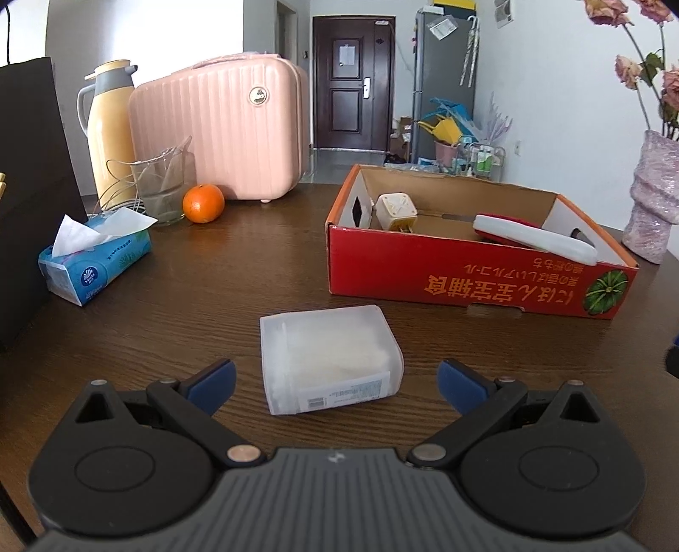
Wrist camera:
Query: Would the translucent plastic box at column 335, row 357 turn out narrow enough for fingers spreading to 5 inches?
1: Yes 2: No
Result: 1: Yes
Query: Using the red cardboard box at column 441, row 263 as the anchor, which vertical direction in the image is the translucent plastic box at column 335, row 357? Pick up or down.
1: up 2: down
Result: 2: down
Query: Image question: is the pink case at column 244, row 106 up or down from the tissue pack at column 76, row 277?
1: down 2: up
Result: 2: up
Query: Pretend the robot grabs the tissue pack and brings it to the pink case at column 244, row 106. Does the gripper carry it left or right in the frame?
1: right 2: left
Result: 1: right
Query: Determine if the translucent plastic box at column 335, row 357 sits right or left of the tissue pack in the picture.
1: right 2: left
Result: 1: right
